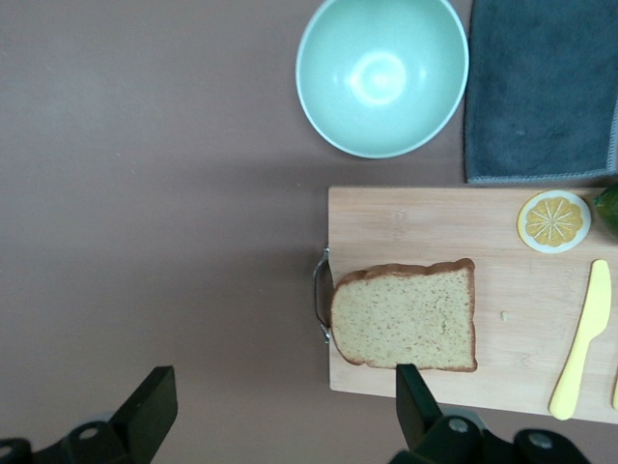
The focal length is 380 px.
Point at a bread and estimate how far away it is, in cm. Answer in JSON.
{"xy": [396, 313], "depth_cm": 37.4}
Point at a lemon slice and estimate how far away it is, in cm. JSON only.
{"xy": [554, 221], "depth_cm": 33.2}
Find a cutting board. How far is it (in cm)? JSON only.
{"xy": [531, 292], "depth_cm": 35.7}
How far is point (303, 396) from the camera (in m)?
0.455
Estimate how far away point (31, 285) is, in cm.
49.7
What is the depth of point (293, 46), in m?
0.350
